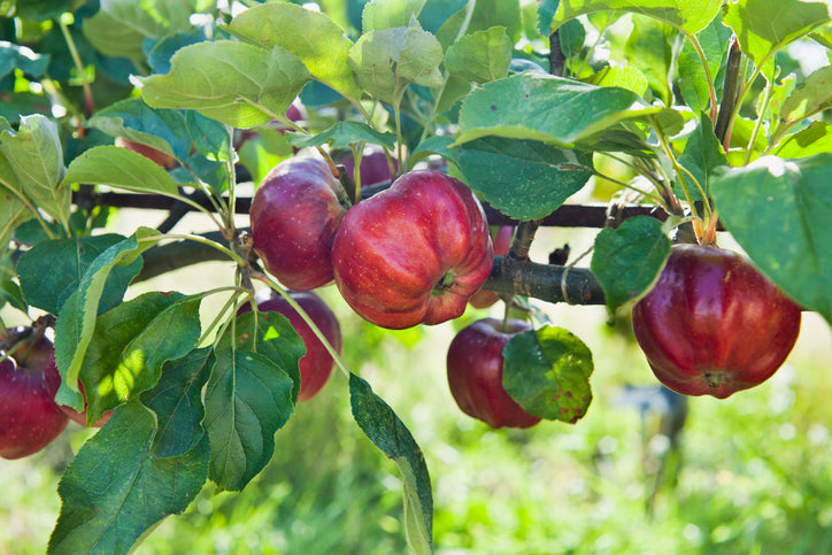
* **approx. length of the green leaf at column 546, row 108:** 8.1 cm
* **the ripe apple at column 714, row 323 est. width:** 7.5 cm
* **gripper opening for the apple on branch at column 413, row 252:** 7.2 cm
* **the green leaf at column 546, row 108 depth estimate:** 37.2 cm
